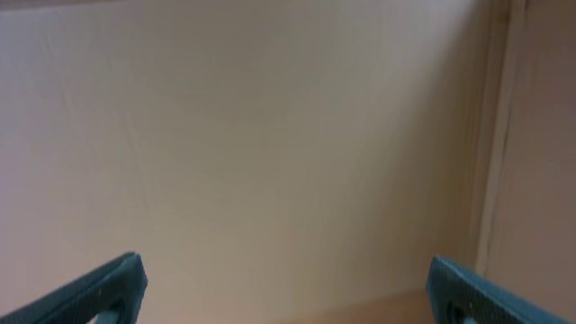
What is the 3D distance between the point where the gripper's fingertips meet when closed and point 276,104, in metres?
0.469

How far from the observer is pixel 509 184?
2.051 feet

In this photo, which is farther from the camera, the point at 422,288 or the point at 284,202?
the point at 422,288

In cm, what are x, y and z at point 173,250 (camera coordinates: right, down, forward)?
(-23.8, 19.0, 61.7)

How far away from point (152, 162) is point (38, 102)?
0.203 meters

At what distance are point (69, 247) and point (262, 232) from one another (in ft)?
1.272

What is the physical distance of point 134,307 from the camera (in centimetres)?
8.9

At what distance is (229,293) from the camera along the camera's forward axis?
2.192ft

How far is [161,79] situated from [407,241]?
0.638 meters

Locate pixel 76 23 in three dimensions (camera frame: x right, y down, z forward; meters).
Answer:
(-0.329, -0.217, 0.457)

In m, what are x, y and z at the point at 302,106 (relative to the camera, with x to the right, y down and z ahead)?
(0.033, -0.102, 0.551)

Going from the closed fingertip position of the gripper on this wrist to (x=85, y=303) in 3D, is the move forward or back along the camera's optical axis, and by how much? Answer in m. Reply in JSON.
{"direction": "back", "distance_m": 0.027}

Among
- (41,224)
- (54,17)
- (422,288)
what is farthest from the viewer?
(422,288)

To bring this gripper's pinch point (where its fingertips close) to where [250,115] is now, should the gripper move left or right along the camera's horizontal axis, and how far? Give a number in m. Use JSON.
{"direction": "left", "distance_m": 0.064}

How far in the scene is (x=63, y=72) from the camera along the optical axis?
475 millimetres

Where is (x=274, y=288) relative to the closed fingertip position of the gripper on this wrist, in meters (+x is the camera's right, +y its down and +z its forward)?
(-0.024, 0.264, 0.588)

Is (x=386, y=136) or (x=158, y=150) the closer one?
(x=158, y=150)

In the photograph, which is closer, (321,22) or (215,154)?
(321,22)

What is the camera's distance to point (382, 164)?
61.8 centimetres

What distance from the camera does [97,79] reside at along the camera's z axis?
48.5 centimetres

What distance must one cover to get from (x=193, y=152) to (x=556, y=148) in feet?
2.211

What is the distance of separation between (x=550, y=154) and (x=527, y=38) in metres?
0.221

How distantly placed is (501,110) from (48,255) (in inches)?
38.26

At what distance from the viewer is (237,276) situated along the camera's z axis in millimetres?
659

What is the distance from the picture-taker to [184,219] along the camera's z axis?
1.961 feet

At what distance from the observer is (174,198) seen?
580 mm

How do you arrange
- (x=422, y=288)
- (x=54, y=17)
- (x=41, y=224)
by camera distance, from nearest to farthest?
1. (x=54, y=17)
2. (x=41, y=224)
3. (x=422, y=288)
